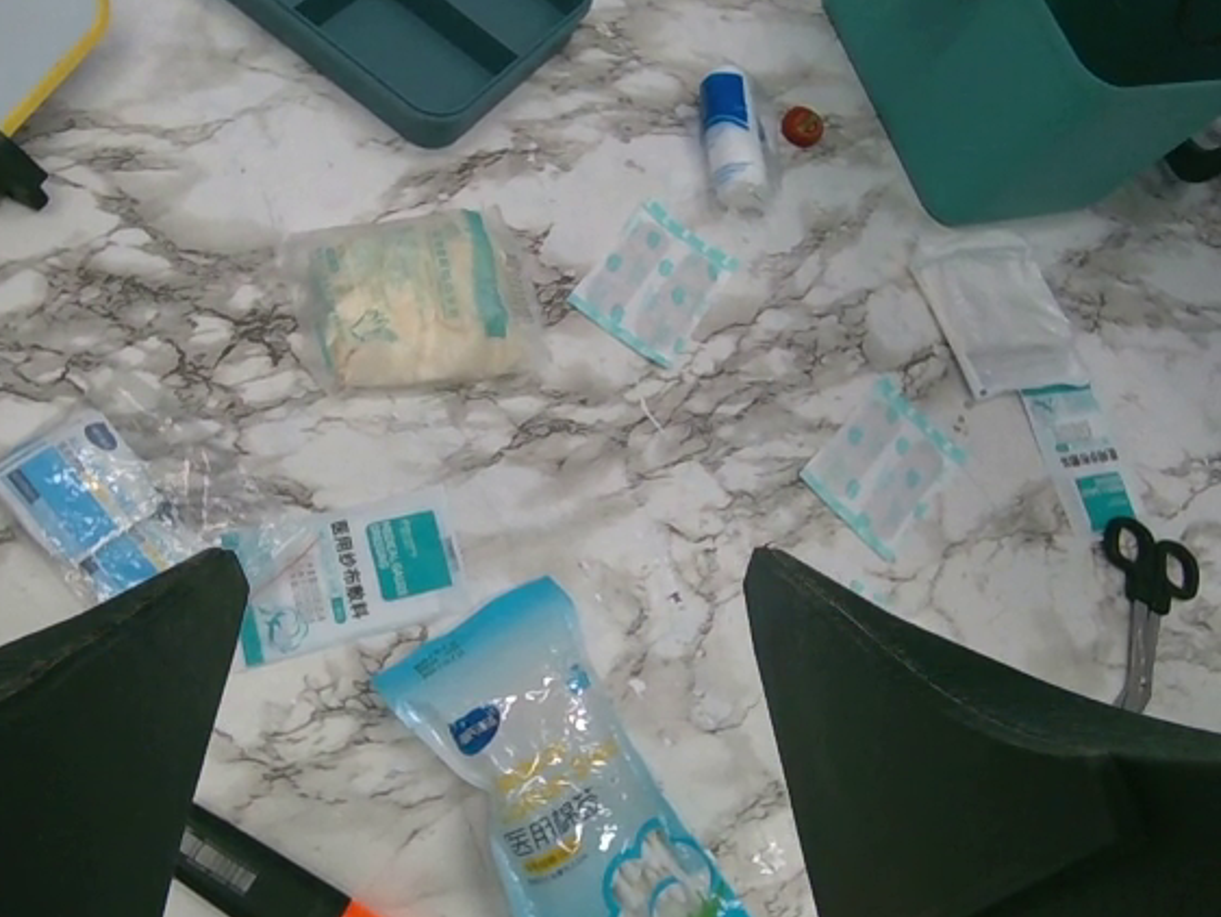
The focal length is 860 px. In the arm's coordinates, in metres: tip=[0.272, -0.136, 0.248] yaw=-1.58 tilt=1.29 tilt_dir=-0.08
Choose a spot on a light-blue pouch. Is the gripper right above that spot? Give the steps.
Light-blue pouch: at (615, 889)
Spot straight below the gripper: (388, 718)
Gap right in the image ≈ 0.092 m
Gap up in the image ≈ -0.065 m
Image right, in the arm's axes = (cos(yaw), sin(yaw)) = (cos(-1.58), sin(-1.58)) = (-0.009, -1.000)
Image up, in the arm's axes = (-sin(yaw), cos(yaw)) = (1.000, -0.009)
Move = gap right × image right + gap up × image up = 0.092 × (-0.009, -1.000) + (-0.065) × (1.000, -0.009) = (-0.066, -0.091) m
New position = tip + move = (0.272, -0.136) + (-0.066, -0.091) = (0.206, -0.227) m
Length of the move = √((-0.066)² + (-0.091)²) = 0.112 m
Lined up (within 0.02 m)? 0.112 ≥ 0.02, so no
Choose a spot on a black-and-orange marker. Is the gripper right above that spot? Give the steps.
Black-and-orange marker: at (292, 907)
Spot straight below the gripper: (388, 718)
Gap right in the image ≈ -0.032 m
Gap up in the image ≈ -0.070 m
Image right, in the arm's axes = (cos(yaw), sin(yaw)) = (cos(-1.58), sin(-1.58)) = (-0.009, -1.000)
Image up, in the arm's axes = (-sin(yaw), cos(yaw)) = (1.000, -0.009)
Move = gap right × image right + gap up × image up = -0.032 × (-0.009, -1.000) + (-0.070) × (1.000, -0.009) = (-0.070, 0.033) m
New position = tip + move = (0.272, -0.136) + (-0.070, 0.033) = (0.202, -0.103) m
Length of the move = √((-0.070)² + 0.033²) = 0.077 m
Lined up (within 0.02 m)? 0.077 ≥ 0.02, so no
